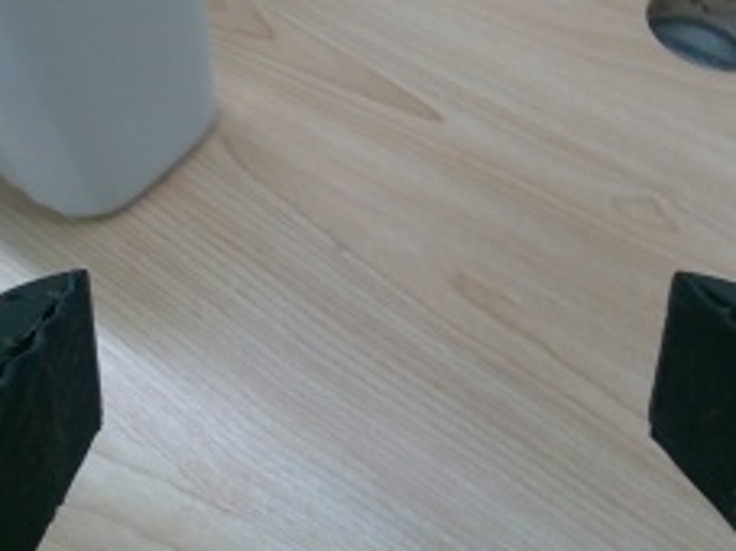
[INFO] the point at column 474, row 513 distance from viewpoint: 7.2 in
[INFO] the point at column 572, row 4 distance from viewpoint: 11.0 in
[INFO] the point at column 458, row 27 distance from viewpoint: 10.6 in
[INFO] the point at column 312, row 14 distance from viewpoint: 10.6 in
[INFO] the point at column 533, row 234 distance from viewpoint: 8.9 in
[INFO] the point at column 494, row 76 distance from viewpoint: 10.2 in
